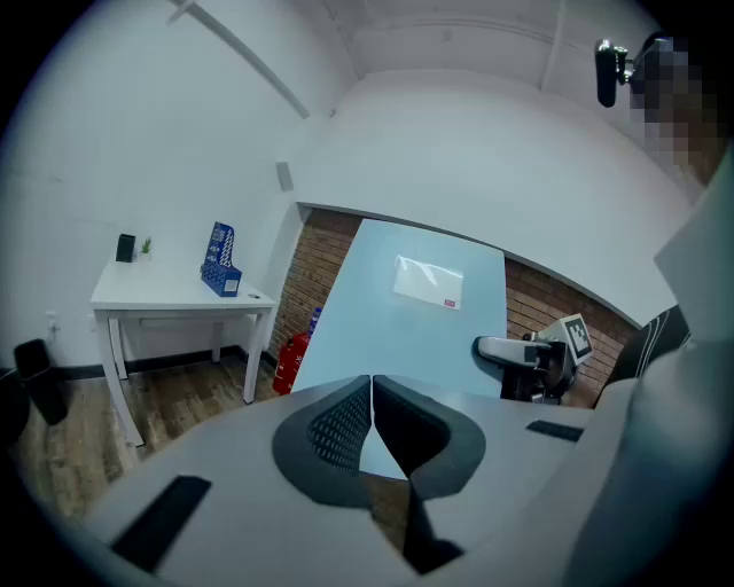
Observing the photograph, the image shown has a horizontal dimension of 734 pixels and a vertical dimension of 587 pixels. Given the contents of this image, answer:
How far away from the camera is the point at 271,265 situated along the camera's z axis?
1188 millimetres

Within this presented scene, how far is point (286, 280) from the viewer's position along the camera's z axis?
1.32 m

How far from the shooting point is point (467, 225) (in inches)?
29.73

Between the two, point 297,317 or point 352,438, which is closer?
point 352,438

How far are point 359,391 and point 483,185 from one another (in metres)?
1.08

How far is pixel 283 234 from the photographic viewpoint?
118.2cm

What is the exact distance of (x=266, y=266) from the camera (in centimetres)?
116.1

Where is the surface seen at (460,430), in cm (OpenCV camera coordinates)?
(3.3, 4.9, 4.8)

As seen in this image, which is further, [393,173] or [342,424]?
[393,173]

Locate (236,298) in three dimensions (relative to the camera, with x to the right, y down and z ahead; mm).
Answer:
(-595, 27, 681)

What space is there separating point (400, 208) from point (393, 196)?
3.35 inches

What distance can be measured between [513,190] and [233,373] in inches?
85.28

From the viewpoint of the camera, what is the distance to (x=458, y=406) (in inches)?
2.50

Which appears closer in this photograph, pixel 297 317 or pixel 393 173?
pixel 393 173

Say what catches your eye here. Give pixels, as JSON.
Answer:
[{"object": "thin cover", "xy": [428, 283]}]

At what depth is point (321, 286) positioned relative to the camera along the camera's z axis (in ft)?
3.92

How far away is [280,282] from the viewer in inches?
51.21

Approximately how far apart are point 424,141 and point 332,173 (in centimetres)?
63.6
